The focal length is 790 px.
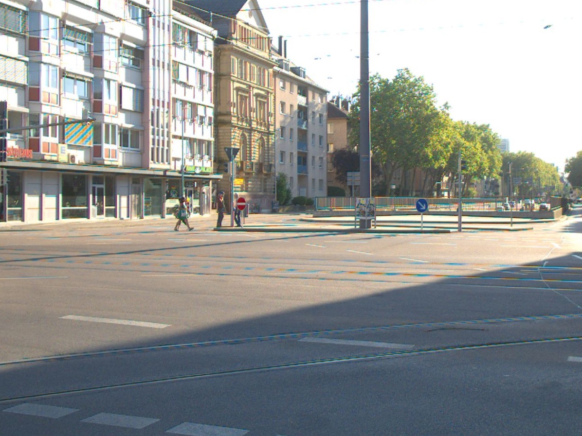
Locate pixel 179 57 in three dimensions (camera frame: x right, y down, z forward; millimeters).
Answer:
(-9459, -12990, 66429)

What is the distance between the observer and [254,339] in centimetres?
860

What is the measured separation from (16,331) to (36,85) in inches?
1704

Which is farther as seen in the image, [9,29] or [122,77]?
[122,77]

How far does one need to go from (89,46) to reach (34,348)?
49.7m

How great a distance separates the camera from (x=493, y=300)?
1161 centimetres

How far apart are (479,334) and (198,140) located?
63.5m

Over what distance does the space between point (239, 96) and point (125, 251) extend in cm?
5745

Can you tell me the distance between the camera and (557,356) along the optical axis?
762 cm

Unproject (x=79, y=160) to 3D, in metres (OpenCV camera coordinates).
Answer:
(-14.32, -3.73, 53.26)

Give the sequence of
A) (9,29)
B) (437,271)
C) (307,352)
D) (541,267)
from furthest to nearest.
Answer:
(9,29)
(541,267)
(437,271)
(307,352)

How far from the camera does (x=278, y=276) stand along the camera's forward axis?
50.7 feet

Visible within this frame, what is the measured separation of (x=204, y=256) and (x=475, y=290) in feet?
32.8

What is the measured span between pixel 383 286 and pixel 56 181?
4198cm

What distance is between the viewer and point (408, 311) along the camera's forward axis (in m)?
10.7

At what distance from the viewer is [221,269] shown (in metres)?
17.2

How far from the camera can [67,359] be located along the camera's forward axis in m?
7.56

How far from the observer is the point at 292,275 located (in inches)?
621

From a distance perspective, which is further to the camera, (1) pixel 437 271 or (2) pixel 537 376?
(1) pixel 437 271

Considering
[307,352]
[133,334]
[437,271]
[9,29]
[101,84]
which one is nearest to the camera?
[307,352]

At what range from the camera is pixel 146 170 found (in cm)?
5973

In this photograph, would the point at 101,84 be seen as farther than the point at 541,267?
Yes

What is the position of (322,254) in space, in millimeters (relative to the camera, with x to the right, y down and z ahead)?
(841, 946, 21177)
